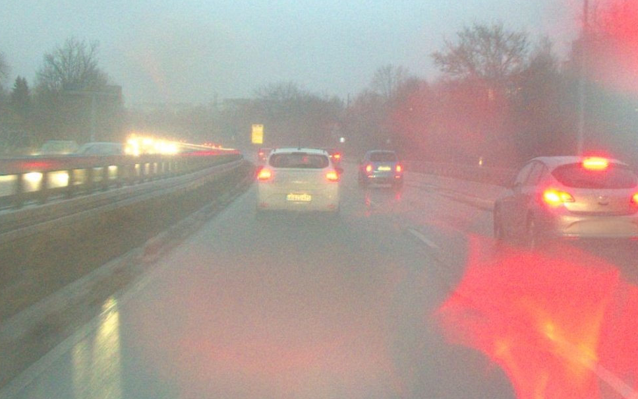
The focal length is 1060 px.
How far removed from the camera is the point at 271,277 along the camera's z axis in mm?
20516

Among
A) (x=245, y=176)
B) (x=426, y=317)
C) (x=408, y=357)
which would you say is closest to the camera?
(x=408, y=357)

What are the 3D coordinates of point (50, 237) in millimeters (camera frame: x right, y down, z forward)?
(-3498, 469, 13981)

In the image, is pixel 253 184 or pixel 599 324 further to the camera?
pixel 253 184

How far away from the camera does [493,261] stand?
47.2ft

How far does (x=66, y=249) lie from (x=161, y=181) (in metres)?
11.3

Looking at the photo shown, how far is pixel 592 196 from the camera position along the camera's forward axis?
14248 mm

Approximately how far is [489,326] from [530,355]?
1.30 metres

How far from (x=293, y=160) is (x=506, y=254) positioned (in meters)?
7.01

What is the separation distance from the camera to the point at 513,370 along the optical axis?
756 centimetres

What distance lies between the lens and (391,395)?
21.5 feet

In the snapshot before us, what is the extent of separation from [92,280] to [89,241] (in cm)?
411

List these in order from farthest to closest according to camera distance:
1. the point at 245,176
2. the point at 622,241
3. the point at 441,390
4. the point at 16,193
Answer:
1. the point at 245,176
2. the point at 622,241
3. the point at 16,193
4. the point at 441,390

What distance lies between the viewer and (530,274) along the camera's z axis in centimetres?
1434

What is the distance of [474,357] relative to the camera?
798 centimetres

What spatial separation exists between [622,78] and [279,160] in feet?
26.4

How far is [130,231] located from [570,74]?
25.5ft

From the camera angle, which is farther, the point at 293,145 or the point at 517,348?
the point at 293,145

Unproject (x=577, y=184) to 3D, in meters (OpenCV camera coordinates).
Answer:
(3.48, -0.19, 14.28)

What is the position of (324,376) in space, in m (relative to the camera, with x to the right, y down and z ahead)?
(0.04, 1.14, 7.29)

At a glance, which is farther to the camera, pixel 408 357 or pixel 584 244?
pixel 584 244

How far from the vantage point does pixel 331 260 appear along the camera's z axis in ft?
67.6

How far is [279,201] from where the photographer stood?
20.5 metres
